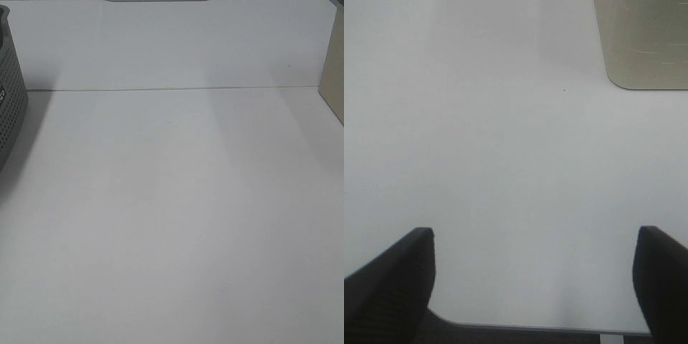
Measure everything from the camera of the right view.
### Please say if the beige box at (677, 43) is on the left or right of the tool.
Right.

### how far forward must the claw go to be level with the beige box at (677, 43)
300 millimetres.

